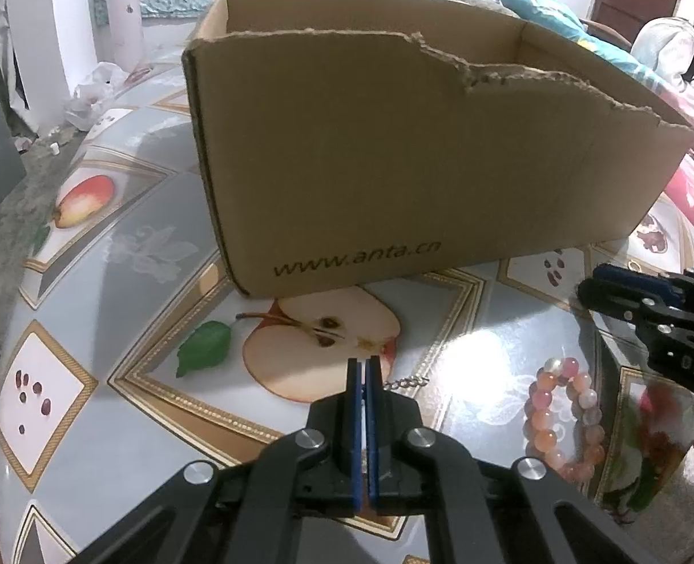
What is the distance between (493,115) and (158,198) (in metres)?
0.194

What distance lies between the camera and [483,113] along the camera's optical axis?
102 millimetres

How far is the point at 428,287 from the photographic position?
0.559ft

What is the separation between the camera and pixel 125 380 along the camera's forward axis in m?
0.125

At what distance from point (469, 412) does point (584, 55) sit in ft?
1.013

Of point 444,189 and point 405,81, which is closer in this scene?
point 405,81

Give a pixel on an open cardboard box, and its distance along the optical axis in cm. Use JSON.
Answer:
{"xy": [414, 141], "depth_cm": 10.7}

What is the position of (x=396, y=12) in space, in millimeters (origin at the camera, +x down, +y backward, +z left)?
(-235, -237, -41)

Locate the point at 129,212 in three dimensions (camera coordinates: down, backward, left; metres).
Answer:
(-0.044, -0.187, 0.137)

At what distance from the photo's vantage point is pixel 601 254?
0.202m

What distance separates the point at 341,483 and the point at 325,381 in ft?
0.224

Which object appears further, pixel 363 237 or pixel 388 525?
pixel 363 237

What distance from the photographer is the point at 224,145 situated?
0.092 m

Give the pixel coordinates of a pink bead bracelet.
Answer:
(565,424)

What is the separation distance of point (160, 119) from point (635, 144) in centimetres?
36.2

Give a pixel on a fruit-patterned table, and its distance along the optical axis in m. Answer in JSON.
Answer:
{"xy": [140, 256], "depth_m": 0.168}

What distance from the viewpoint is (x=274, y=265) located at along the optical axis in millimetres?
140

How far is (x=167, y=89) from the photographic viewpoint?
0.311 metres

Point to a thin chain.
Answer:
(406, 382)

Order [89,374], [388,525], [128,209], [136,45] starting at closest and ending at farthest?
[388,525], [89,374], [128,209], [136,45]

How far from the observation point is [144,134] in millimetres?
248
